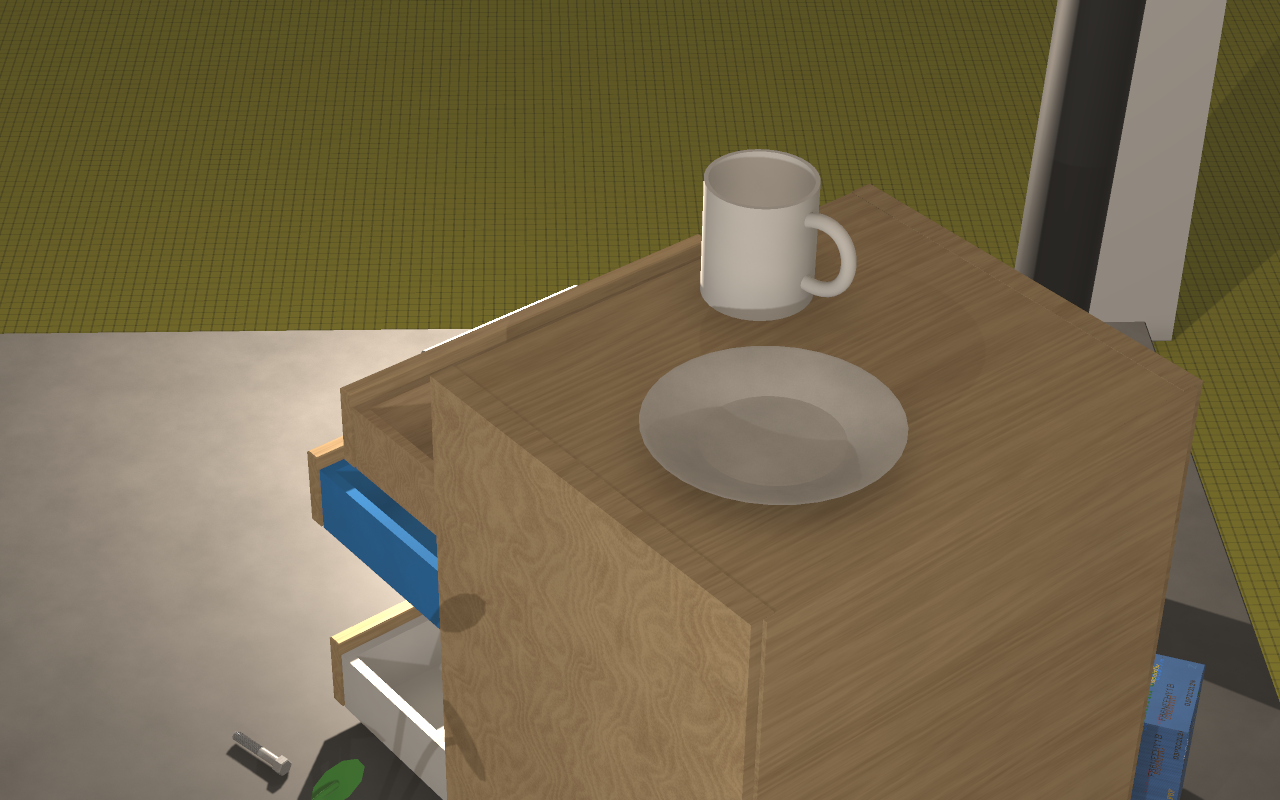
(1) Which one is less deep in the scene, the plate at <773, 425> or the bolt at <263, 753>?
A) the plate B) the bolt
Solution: A
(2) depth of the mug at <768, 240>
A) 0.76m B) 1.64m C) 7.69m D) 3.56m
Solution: B
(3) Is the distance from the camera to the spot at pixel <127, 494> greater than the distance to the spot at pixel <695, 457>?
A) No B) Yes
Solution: B
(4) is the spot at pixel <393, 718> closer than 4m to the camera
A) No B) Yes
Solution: B
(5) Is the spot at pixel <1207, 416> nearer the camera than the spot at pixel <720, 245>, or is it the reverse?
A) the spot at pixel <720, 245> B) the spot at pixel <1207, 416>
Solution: A
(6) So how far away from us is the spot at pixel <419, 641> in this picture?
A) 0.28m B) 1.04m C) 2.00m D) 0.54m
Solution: C
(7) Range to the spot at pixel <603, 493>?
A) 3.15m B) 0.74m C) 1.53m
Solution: C
